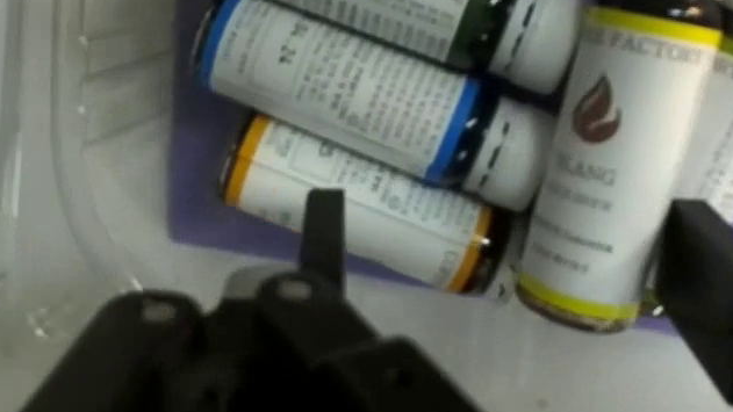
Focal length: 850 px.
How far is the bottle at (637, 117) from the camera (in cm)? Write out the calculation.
Actual size: about 2.3 cm
Endpoints: (564, 96), (690, 133)
Apparent size = sqrt((690 - 564)^2 + (133 - 96)^2) = 131 px
Depth = focal length * actual size / apparent size = 850 * 2.3 / 131 = 14.9 cm
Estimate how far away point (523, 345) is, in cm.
21.5
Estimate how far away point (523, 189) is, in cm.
17.2
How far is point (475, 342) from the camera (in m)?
0.22
